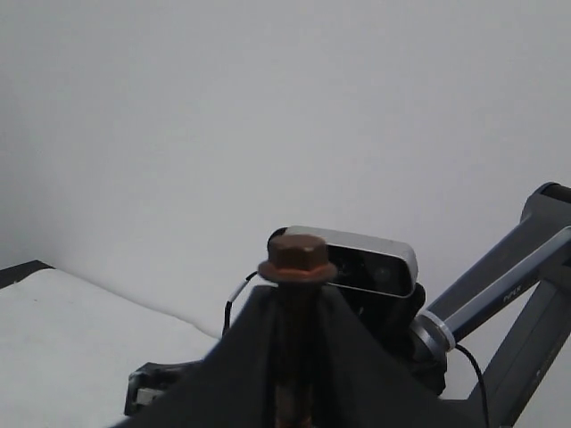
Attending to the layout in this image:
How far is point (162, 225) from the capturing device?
0.721 m

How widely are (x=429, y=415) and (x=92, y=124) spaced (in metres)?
0.740

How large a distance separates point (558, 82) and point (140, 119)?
0.575m

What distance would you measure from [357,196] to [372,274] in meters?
0.396

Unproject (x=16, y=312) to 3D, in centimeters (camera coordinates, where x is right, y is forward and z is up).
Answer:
(-39.9, 65.9, -17.4)

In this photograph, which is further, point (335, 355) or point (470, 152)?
point (470, 152)

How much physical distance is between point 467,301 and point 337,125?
1.025 ft

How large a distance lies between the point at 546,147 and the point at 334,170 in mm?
269

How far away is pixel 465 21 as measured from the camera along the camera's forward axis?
54.4 centimetres

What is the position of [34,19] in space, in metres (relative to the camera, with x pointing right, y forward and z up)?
(-0.391, 0.691, 0.273)

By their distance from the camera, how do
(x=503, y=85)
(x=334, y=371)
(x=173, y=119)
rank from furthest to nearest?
1. (x=173, y=119)
2. (x=503, y=85)
3. (x=334, y=371)

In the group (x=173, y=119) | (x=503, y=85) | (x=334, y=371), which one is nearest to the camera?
(x=334, y=371)

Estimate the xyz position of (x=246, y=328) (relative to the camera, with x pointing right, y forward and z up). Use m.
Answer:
(-0.008, 0.091, -0.027)

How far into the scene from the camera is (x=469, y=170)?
586 millimetres

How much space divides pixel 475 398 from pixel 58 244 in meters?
0.689

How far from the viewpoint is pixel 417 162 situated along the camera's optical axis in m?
0.599

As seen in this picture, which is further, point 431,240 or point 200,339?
point 200,339

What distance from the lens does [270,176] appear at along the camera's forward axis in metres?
0.655

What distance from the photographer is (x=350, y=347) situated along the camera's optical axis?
0.084 metres

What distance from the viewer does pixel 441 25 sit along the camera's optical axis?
55.2cm

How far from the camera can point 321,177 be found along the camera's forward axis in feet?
2.090

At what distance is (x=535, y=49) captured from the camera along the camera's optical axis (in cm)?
53.4

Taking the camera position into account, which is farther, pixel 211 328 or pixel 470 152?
pixel 211 328
